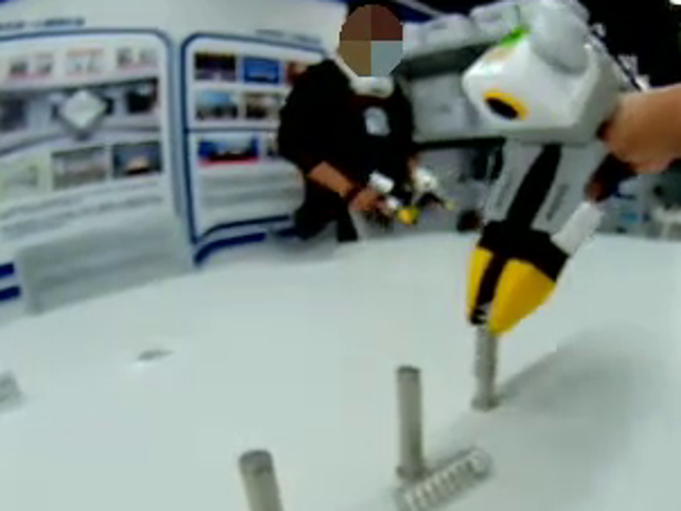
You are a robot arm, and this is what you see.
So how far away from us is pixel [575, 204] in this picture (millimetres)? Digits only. 247
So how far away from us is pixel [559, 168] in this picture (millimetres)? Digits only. 266
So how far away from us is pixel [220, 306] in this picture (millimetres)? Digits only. 696
